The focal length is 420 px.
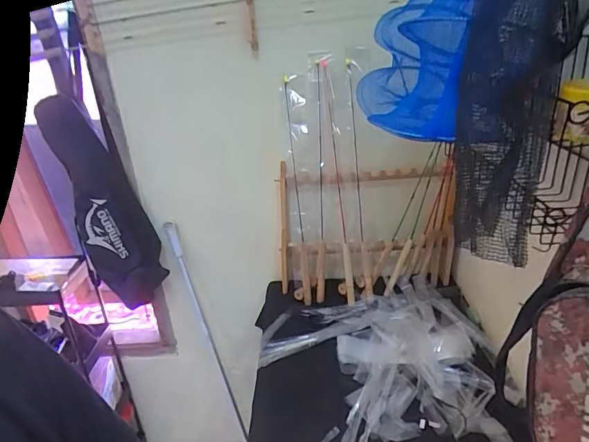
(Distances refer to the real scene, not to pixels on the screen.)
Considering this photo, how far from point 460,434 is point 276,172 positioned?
0.706m

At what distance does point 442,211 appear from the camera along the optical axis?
1135mm

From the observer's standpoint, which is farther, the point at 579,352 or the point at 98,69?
the point at 98,69

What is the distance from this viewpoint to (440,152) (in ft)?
3.476

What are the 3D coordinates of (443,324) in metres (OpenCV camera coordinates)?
(0.356, 0.247, 1.011)

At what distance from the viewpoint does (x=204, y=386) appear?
1.545 meters

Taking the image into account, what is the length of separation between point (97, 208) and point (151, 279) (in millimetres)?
235

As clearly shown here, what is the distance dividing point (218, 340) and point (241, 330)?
92 millimetres

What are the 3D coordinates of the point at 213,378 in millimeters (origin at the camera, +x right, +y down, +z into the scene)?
(-296, 573, 1541)

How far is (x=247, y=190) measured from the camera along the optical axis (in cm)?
118.8

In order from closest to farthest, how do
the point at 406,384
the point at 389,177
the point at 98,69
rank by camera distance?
the point at 406,384, the point at 98,69, the point at 389,177

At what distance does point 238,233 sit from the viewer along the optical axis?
4.094ft

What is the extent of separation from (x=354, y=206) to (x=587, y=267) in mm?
715

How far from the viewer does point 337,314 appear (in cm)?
108.4

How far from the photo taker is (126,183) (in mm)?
1111

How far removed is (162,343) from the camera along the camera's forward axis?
1.384 meters

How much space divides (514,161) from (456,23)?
0.216m

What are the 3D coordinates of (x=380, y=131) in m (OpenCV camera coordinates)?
(0.208, -0.215, 1.023)

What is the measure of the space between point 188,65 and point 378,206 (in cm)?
62.3

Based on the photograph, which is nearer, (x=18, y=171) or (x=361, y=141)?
(x=361, y=141)

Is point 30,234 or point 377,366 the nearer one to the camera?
point 377,366

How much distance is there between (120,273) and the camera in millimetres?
1110

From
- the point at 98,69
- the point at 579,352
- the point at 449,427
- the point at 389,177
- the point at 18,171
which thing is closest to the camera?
the point at 579,352
